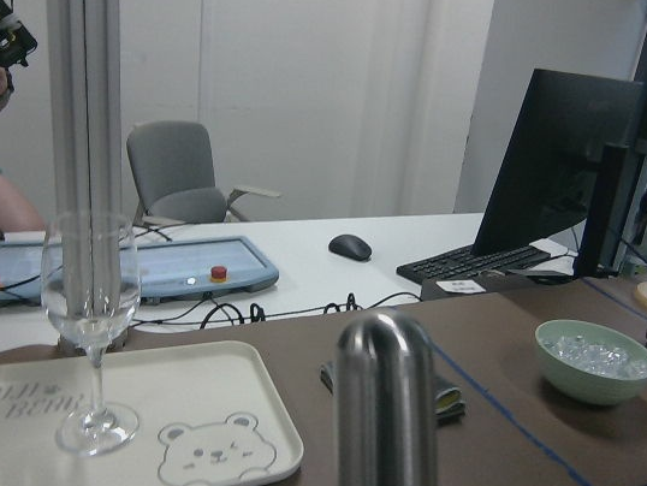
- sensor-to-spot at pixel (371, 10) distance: 2.4 metres.
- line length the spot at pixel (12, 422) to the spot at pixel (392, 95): 2.1 metres.
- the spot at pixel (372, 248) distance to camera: 1.4 metres.
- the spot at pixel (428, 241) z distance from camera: 1.4 metres.
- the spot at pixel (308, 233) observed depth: 1.4 metres.
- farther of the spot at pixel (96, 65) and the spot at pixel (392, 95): The spot at pixel (392, 95).
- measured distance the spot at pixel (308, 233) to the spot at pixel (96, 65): 0.9 metres.
